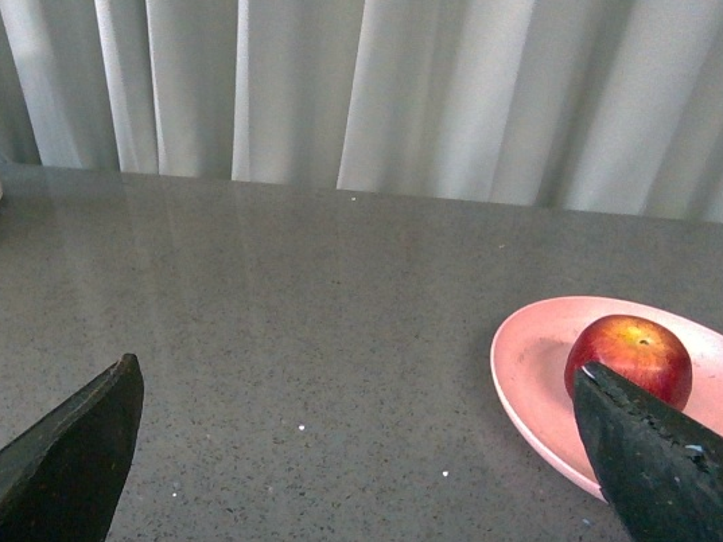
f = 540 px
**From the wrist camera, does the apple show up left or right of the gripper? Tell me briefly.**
The apple lies to the gripper's right.

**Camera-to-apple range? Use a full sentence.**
The picture puts the apple at a depth of 364 millimeters.

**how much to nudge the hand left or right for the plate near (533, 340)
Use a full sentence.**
Measured left/right from the fingertips, the plate sits 194 millimeters to the right.

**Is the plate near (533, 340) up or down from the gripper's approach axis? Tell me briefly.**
Move the gripper down.

